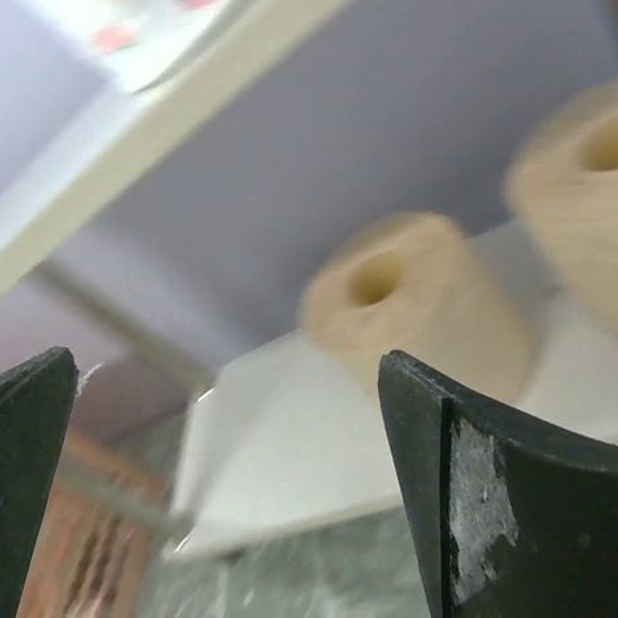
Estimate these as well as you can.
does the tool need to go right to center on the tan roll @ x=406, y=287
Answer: yes
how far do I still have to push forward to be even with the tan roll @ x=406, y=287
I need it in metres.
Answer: The axial distance from the jaws to the tan roll @ x=406, y=287 is 0.112 metres.
